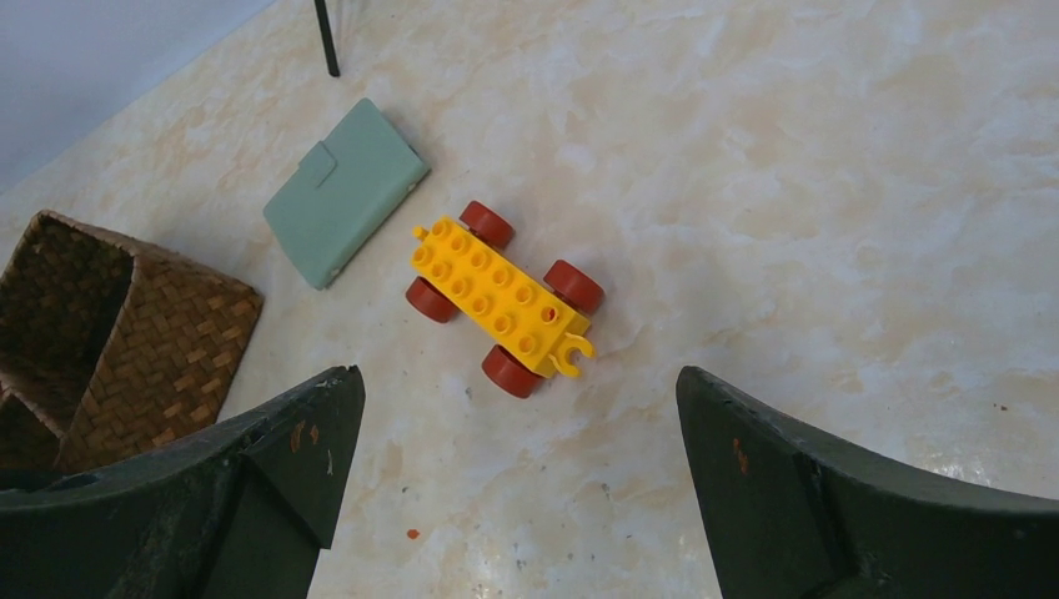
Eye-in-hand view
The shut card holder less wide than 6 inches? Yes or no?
yes
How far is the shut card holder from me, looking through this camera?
13.2 inches
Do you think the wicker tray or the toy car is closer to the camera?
the toy car
